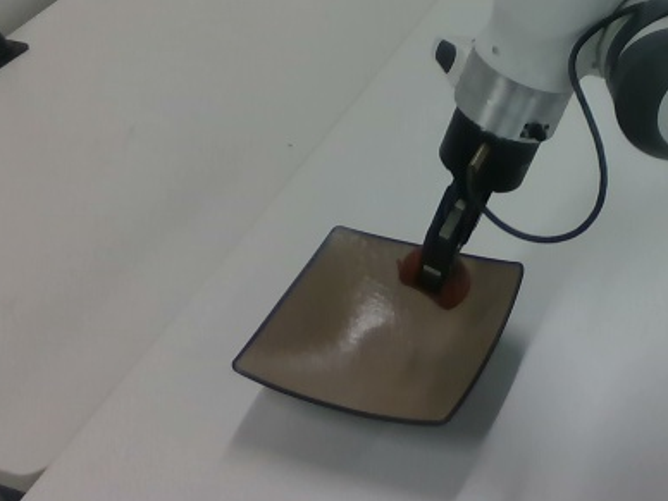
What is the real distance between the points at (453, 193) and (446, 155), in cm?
3.1
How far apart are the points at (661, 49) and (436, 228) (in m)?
0.236
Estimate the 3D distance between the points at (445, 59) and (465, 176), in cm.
9.9
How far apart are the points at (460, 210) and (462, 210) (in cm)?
0.1
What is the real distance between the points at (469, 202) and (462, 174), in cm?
2.4
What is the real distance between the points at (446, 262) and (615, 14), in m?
0.243
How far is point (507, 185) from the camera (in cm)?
83.8
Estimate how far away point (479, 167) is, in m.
0.824
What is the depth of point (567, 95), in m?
0.801
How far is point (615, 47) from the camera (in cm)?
76.1
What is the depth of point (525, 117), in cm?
79.3
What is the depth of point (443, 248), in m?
0.841
